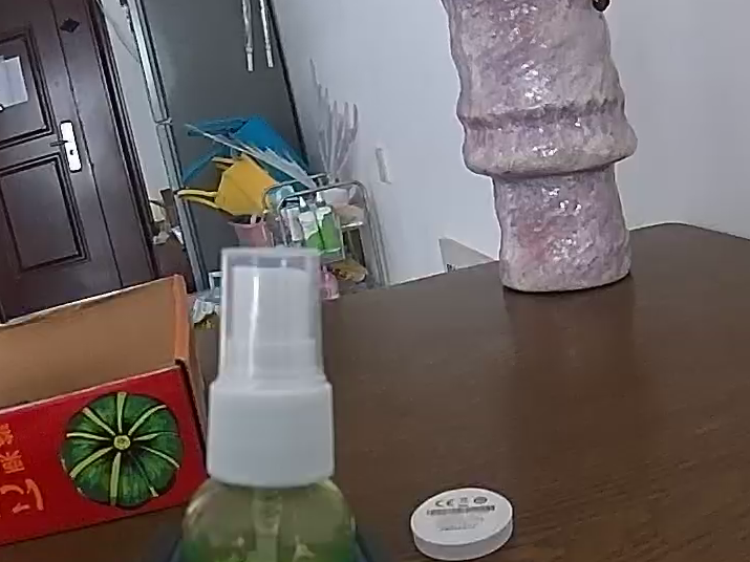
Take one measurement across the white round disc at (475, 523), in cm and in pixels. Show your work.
True size ≈ 4.1 cm
Opposite edges: (409, 529), (515, 520)
Size in pixels = √((515 − 409)² + (529 − 520)²) = 106 px
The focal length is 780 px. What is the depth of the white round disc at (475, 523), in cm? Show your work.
Depth = focal length × true size / size in pixels = 780 × 4.1 / 106 = 30.2 cm
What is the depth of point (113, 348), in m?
0.574
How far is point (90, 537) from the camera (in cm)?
36.4
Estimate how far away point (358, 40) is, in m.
1.813
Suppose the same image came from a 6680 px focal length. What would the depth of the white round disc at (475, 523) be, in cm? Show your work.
Depth = focal length × true size / size in pixels = 6680 × 4.1 / 106 = 258.4 cm
